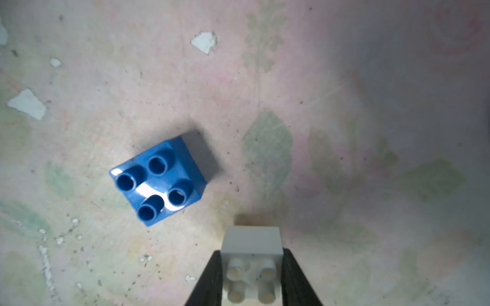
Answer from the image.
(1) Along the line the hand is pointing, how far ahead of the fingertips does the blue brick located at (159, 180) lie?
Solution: 0.8 cm.
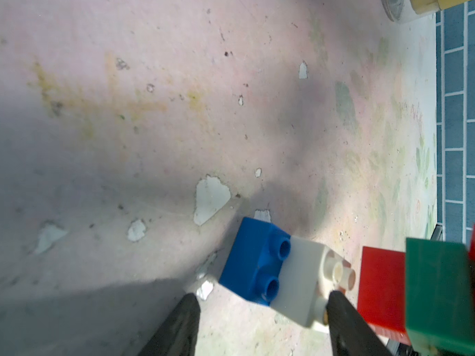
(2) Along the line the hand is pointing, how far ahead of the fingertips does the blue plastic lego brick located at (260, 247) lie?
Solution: 1.1 cm.
